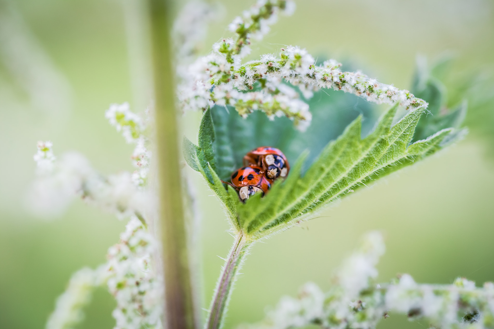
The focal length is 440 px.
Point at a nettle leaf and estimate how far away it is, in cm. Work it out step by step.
Pixel: (302, 181)
Endpoints: (195, 170), (456, 136)
Apparent size = √((456 - 195)² + (170 - 136)²) = 263 px
Physical size ≈ 3.3 cm
Distance from the camera = focal length × physical size / apparent size = 440 × 3.3 / 263 = 5.5 cm
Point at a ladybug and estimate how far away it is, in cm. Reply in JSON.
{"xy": [269, 161], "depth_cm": 6.1}
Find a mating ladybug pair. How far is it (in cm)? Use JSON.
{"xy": [260, 171], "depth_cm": 6.0}
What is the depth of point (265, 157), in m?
0.061
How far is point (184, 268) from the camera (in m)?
0.048
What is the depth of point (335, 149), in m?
0.053
